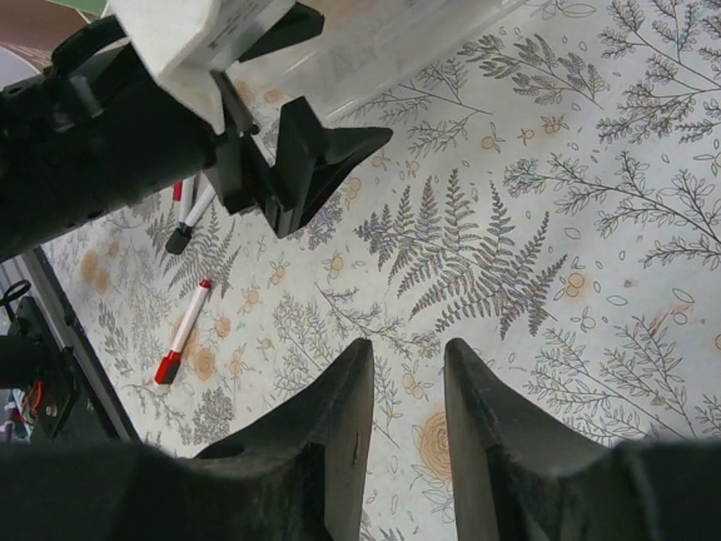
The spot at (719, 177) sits 25 centimetres from the camera.
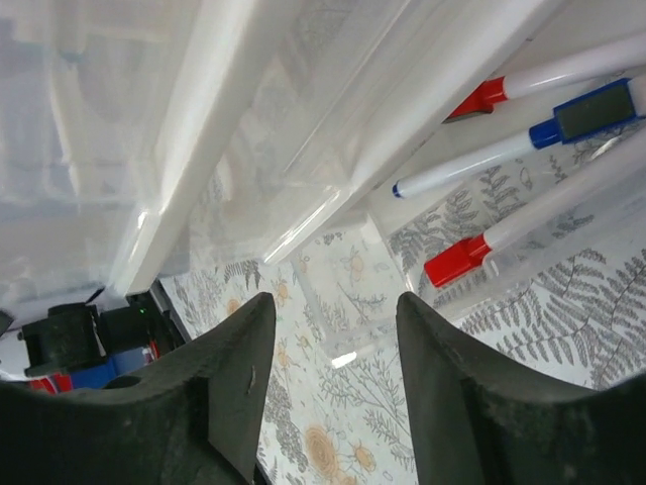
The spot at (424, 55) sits 12 centimetres from the camera.
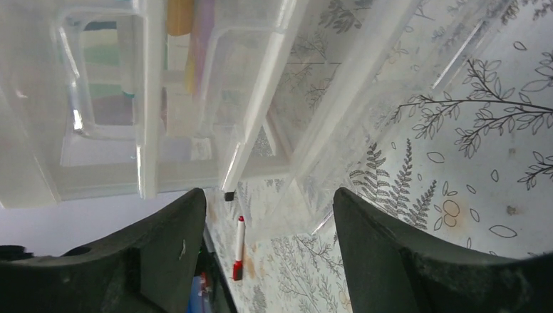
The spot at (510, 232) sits 13 centimetres from the camera.
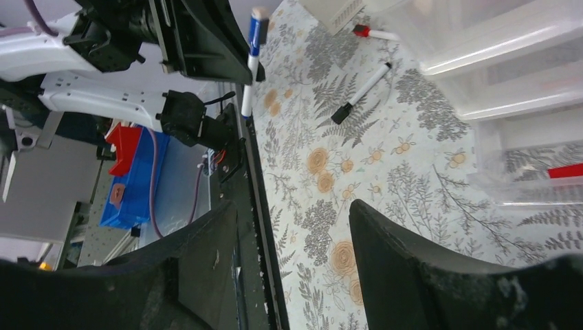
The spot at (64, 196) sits 208 centimetres from the camera.
